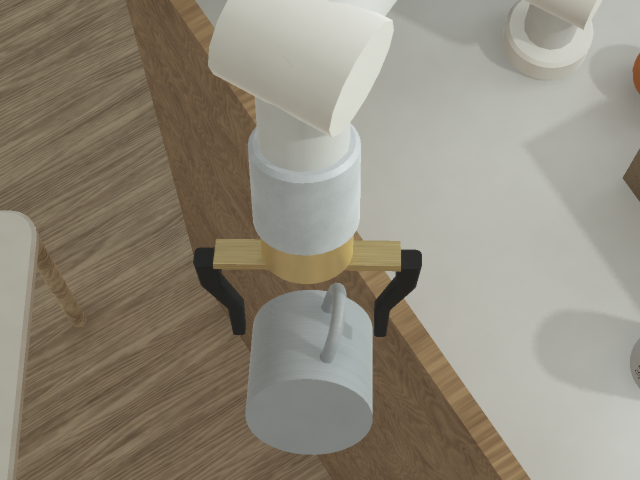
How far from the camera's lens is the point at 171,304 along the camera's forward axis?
226.0 cm

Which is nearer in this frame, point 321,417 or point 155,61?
point 321,417

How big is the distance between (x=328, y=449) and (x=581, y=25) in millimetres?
566

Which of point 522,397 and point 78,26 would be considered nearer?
point 522,397

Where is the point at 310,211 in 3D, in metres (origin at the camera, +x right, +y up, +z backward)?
(-0.006, 0.017, -0.754)

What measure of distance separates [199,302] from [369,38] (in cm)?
162.4

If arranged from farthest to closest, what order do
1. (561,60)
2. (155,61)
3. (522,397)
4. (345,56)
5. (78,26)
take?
(78,26)
(155,61)
(561,60)
(522,397)
(345,56)

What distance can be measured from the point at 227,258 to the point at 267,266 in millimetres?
29

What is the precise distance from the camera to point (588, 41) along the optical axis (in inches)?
53.32

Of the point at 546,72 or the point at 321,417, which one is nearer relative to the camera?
the point at 321,417

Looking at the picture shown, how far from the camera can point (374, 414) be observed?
4.635ft

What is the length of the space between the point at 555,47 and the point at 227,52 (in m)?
0.734

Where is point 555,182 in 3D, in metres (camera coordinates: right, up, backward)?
(0.251, 0.061, -1.334)

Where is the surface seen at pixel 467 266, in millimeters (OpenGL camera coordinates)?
(153, -28, -1300)

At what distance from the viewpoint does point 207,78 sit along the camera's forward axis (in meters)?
1.228

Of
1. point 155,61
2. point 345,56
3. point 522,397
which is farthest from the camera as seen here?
point 155,61

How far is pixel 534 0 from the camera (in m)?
1.267

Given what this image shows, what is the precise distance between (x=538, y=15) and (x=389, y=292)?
559 mm

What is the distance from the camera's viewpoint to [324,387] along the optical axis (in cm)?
86.7

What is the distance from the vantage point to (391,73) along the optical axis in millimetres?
1379

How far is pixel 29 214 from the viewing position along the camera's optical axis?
2320 millimetres

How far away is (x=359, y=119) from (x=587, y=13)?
0.268m

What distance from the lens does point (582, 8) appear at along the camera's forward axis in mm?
1241
